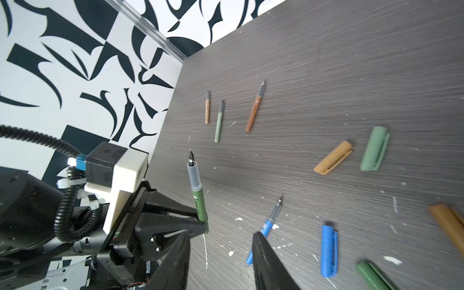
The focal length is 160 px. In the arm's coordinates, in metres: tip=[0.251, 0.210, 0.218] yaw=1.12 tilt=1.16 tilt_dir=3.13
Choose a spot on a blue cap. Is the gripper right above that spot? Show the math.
Blue cap: pixel (329, 253)
Spot straight below the gripper: (320, 241)
Offset right in the image ≈ 0.008 m
Offset up in the image ≈ -0.013 m
Image right, in the arm's axes = (cos(yaw), sin(yaw)) = (cos(1.12), sin(1.12)) = (0.436, 0.900)
Image up, in the arm's axes = (-sin(yaw), cos(yaw)) = (-0.900, 0.436)
Move = offset right × image right + offset up × image up = 0.008 × (0.436, 0.900) + (-0.013) × (-0.900, 0.436) = (0.015, 0.002) m
Goal = tip + move = (0.251, 0.210) + (0.015, 0.002) = (0.266, 0.212) m
Distance to move = √(0.015² + 0.002²) = 0.015 m
Lined up (within 0.02 m)? 0.015 < 0.02, so yes
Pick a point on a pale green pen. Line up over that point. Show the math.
Pale green pen: pixel (221, 107)
Spot straight below the gripper: (320, 241)
Offset right in the image ≈ -0.168 m
Offset up in the image ≈ 0.317 m
Image right, in the arm's axes = (cos(yaw), sin(yaw)) = (cos(1.12), sin(1.12)) = (0.436, 0.900)
Image up, in the arm's axes = (-sin(yaw), cos(yaw)) = (-0.900, 0.436)
Move = offset right × image right + offset up × image up = -0.168 × (0.436, 0.900) + 0.317 × (-0.900, 0.436) = (-0.359, -0.013) m
Goal = tip + move = (0.251, 0.210) + (-0.359, -0.013) = (-0.108, 0.197) m
Distance to move = √((-0.359)² + (-0.013)²) = 0.359 m
Lined up to begin with (within 0.02 m)? 0.359 ≥ 0.02, so no
